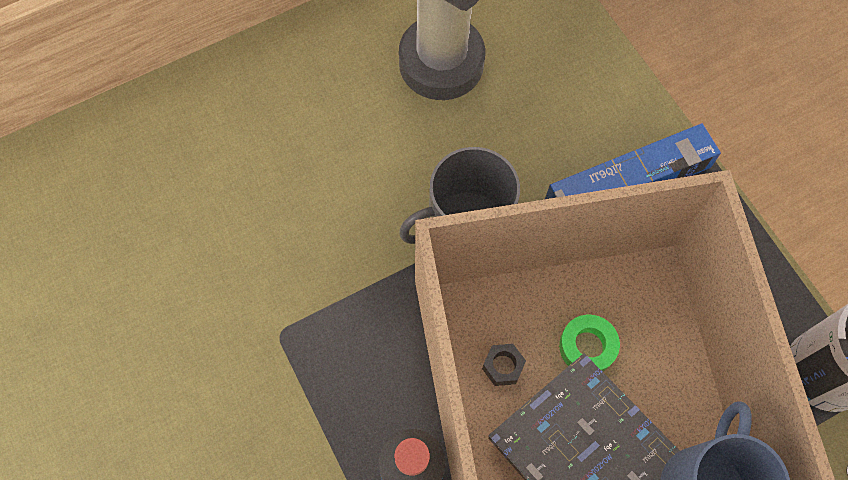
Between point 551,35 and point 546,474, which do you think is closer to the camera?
point 546,474

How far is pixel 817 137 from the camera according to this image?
82.61 inches

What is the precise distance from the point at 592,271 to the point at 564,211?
6.48 inches

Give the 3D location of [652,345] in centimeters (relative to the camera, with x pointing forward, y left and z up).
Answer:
(93.9, -24.3, -11.2)

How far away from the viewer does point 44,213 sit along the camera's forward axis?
0.99 m

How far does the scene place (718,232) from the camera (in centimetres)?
85.5

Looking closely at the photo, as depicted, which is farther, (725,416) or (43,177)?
(43,177)

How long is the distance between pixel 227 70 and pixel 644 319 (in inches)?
22.28

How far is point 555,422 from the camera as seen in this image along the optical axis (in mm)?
871

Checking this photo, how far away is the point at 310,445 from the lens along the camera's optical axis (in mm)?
901

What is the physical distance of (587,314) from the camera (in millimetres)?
951

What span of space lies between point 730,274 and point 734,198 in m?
0.07

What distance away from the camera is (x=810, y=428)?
74.2 cm

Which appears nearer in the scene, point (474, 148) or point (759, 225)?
point (474, 148)

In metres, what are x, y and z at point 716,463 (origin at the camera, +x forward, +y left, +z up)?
(0.833, -0.276, -0.211)

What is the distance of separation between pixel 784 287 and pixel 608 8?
4.630ft

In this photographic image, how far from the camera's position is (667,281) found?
38.04 inches
